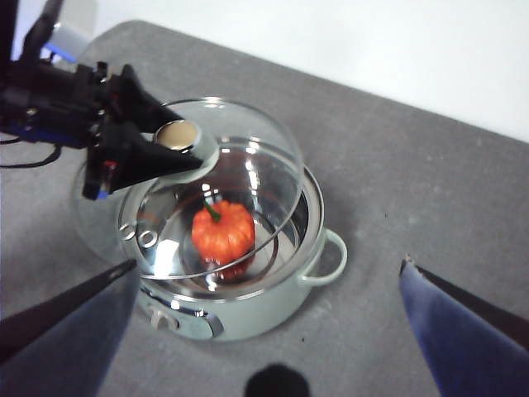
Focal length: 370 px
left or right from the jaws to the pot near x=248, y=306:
Left.
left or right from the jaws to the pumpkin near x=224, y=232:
Left.
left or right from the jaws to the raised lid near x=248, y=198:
Left.
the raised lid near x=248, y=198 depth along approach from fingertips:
14.9 inches.
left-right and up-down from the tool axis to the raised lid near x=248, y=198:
1.2 inches left; 4.8 inches down.
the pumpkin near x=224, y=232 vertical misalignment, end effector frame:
5.1 inches down.
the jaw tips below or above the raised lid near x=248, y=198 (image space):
Below.
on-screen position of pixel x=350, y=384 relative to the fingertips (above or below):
Below.
